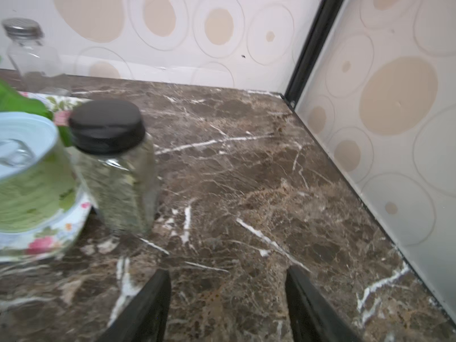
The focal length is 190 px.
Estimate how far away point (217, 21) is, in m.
0.37
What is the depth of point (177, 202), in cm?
20.9
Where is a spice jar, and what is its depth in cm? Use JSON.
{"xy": [114, 158], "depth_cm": 11.8}
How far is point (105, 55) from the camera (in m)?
0.37
